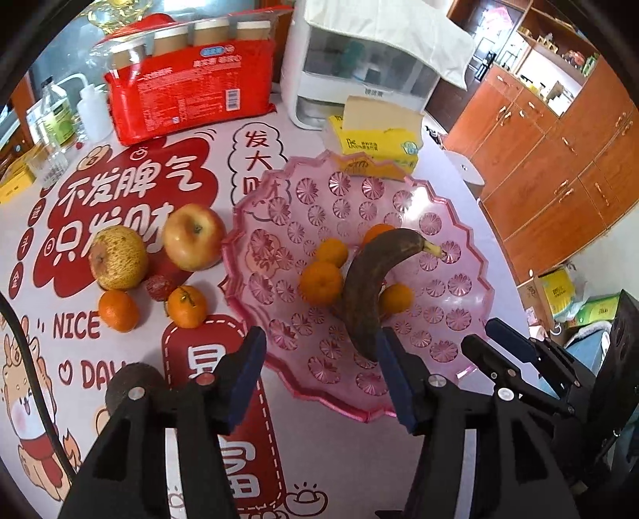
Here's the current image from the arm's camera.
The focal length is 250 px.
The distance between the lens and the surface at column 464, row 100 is 1.793 m.
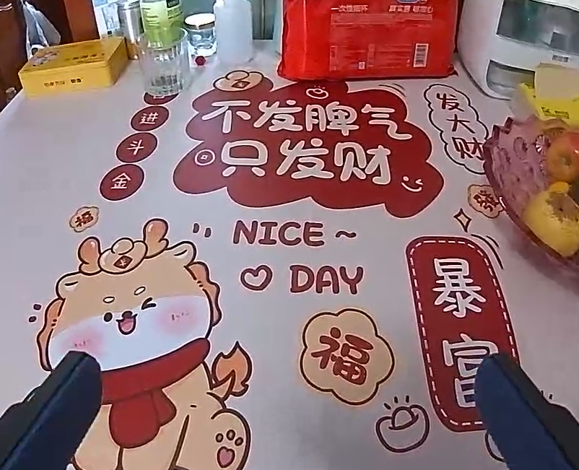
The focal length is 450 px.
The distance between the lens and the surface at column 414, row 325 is 0.389 m.
